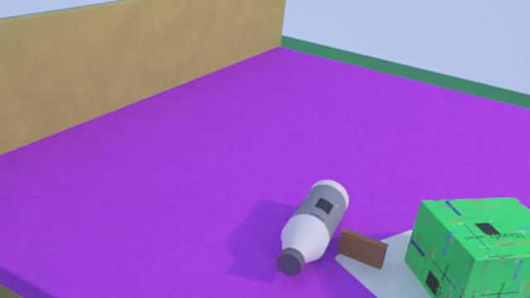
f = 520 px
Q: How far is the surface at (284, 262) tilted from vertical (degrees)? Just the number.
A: 0
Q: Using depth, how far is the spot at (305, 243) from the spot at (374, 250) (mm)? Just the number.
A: 95
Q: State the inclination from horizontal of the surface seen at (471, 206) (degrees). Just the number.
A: 0
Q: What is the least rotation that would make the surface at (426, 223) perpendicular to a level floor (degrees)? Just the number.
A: 0
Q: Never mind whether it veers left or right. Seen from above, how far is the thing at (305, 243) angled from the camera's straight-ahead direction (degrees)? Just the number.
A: 19
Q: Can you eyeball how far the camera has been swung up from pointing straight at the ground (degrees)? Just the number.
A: 64
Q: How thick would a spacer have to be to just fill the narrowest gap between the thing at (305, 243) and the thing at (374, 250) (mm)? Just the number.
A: 10
